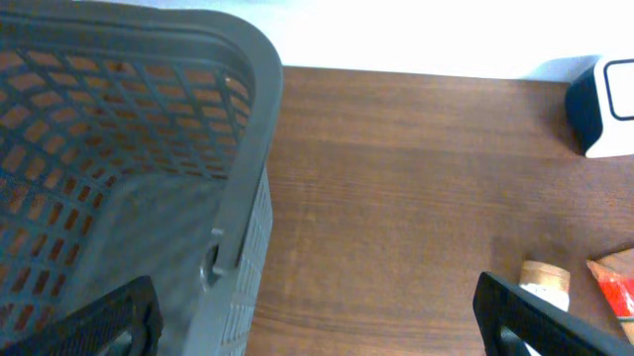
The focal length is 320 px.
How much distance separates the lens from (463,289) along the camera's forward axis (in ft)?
1.35

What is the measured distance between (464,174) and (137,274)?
476 mm

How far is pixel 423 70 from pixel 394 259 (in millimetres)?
331

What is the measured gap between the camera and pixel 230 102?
0.28 m

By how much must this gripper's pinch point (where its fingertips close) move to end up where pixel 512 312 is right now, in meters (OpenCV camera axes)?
(0.046, -0.003, -0.021)

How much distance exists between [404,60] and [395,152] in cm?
16.6

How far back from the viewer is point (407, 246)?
0.43m

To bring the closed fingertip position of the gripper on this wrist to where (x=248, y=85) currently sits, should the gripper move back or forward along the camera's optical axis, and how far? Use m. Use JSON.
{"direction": "forward", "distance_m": 0.120}

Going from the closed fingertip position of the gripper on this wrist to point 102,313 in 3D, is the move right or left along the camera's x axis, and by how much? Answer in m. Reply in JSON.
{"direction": "left", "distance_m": 0.050}

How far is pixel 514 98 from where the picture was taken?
53.0cm

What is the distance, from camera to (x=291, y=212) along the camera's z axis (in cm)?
46.1

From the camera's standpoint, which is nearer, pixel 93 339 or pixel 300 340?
pixel 93 339

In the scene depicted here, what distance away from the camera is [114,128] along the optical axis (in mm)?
376

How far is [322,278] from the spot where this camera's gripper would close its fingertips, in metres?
0.34

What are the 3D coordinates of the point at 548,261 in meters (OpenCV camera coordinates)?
(0.304, 0.109, 0.421)

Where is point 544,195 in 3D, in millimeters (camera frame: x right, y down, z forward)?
(325, 23, 459)

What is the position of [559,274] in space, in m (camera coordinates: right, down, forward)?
(0.282, 0.112, 0.372)

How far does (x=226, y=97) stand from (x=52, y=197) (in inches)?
10.04

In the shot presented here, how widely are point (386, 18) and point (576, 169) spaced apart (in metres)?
0.36

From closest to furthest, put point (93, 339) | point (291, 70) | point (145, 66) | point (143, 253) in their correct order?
point (93, 339) < point (145, 66) < point (143, 253) < point (291, 70)

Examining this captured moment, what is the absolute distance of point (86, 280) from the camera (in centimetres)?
40.9

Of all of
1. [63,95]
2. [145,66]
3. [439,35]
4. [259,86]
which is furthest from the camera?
[439,35]

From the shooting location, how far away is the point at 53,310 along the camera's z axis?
38.2 centimetres

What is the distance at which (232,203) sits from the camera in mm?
165

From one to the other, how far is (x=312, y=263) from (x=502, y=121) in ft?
1.23

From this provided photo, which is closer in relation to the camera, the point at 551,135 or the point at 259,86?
the point at 259,86

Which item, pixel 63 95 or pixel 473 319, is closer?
pixel 63 95
